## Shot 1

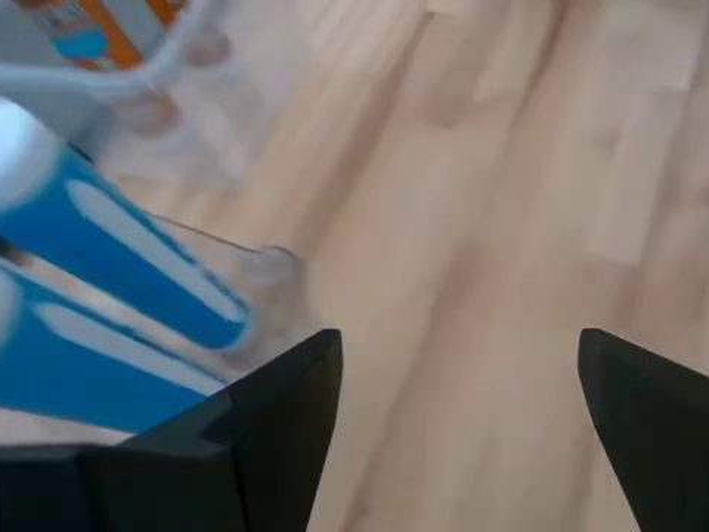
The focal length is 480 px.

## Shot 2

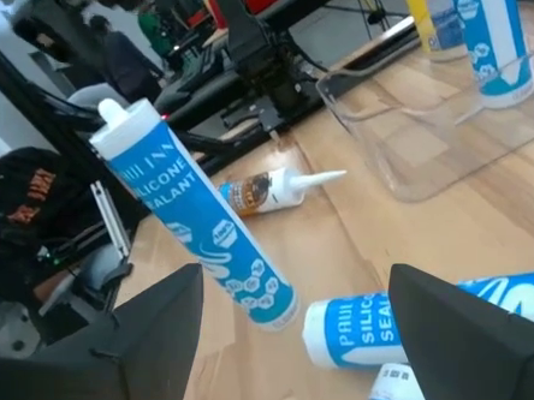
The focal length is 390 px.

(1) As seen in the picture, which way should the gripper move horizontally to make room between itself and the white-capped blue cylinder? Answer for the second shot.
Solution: Right
